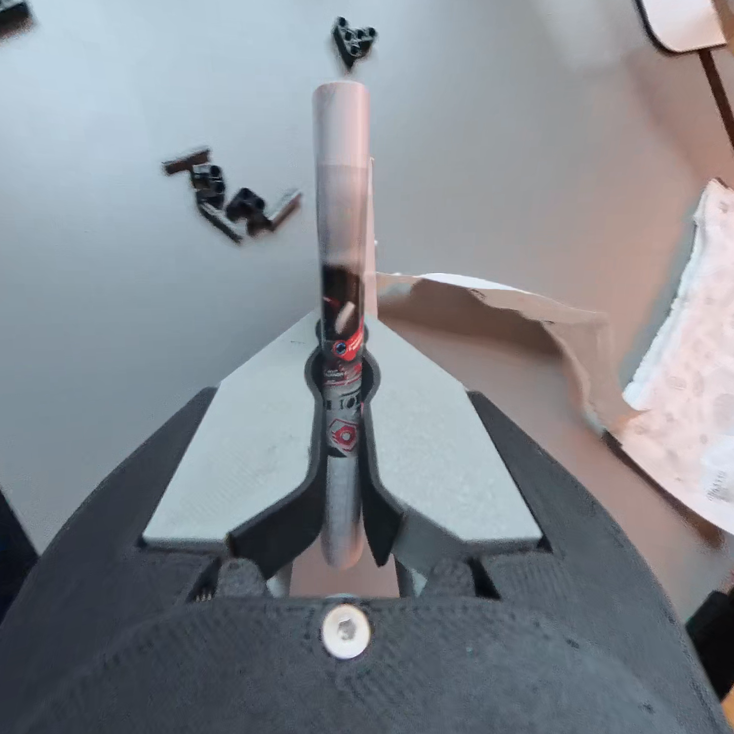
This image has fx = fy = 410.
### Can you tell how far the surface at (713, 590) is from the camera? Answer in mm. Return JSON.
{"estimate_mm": 338}

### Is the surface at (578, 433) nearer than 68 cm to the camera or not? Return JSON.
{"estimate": true}

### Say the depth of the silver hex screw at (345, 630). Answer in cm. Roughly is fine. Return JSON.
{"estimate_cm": 5}

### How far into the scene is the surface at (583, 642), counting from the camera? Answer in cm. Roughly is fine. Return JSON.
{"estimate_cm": 5}

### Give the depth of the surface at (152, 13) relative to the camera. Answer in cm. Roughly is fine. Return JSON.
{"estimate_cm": 19}

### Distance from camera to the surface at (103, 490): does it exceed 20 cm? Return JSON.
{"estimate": false}

